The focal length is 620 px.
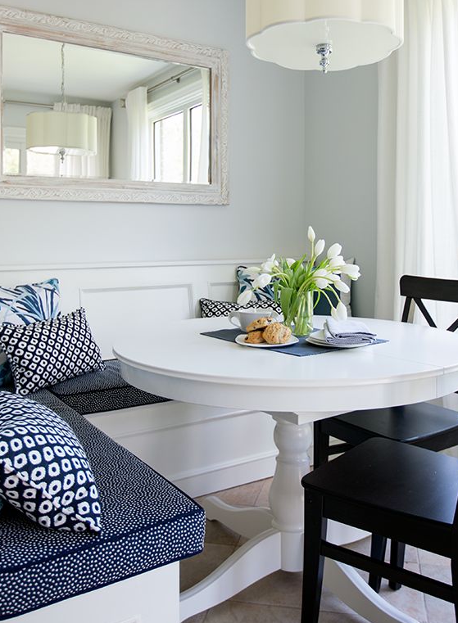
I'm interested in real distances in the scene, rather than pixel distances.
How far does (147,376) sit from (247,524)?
0.88m

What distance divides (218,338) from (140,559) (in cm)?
92

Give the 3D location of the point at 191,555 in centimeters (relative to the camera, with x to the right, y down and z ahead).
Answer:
(-8, 52, 134)

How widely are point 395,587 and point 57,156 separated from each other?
2.36 meters

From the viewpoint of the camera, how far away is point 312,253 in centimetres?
196

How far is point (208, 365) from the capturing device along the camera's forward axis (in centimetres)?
163

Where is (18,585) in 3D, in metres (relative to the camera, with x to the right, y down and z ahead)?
(-0.37, 0.49, 1.11)

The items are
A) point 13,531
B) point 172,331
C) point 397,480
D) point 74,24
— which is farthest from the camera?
point 74,24

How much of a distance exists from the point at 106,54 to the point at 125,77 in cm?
14

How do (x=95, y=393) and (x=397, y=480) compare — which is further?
(x=95, y=393)

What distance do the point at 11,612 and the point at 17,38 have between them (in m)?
2.58

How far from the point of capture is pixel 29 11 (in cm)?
286

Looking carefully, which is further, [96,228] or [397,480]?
[96,228]

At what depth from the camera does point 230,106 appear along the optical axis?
3538 mm

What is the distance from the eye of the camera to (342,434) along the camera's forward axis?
6.98ft

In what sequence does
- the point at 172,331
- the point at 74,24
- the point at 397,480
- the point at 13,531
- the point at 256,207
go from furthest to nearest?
the point at 256,207 > the point at 74,24 > the point at 172,331 > the point at 397,480 > the point at 13,531

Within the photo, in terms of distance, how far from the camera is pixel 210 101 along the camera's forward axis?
3.44 meters

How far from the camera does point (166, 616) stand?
1296 mm

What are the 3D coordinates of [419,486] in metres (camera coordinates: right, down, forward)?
(0.47, 0.43, 1.51)

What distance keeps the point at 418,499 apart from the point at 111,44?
263 centimetres

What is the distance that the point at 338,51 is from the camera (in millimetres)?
2033

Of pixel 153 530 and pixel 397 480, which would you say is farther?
pixel 397 480

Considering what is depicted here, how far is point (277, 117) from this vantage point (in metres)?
3.74
